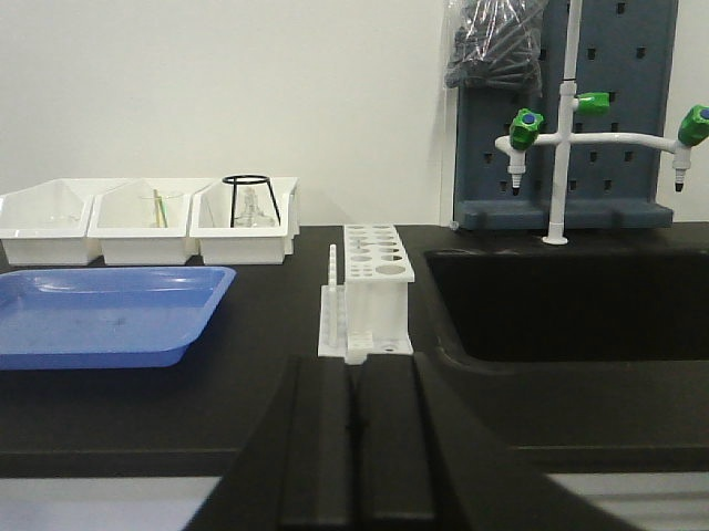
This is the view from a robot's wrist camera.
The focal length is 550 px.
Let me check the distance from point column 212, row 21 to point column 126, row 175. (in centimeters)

around 35.2 cm

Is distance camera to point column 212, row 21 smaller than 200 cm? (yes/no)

yes

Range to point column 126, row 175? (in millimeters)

around 1133 mm

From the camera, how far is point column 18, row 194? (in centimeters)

around 93.6 cm

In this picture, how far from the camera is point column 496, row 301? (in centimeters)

around 96.4 cm

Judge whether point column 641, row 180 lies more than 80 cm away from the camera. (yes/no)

yes

